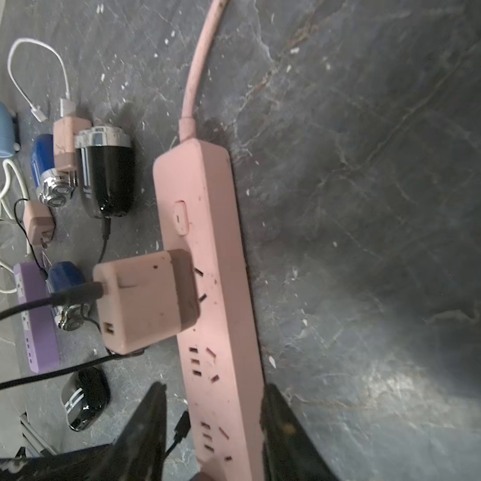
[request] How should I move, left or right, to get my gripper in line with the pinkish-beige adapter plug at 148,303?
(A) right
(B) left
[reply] (B)
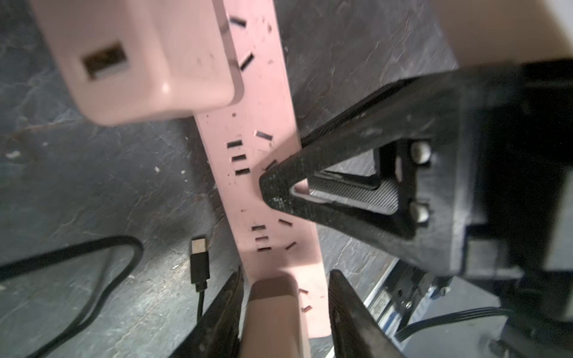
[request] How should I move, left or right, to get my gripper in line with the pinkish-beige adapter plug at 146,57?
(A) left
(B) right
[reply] (A)
